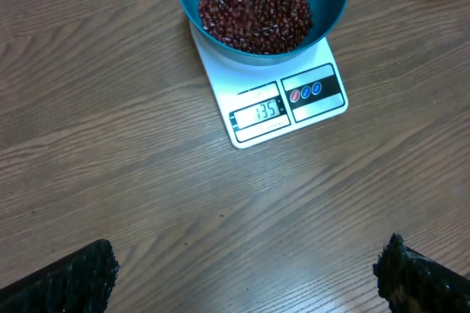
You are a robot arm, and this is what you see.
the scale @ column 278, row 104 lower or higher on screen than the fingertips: Higher.
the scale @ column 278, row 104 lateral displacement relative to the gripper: 3.1 cm to the right.
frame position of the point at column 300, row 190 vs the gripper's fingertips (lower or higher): Higher.
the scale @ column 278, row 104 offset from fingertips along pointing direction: 26.1 cm.
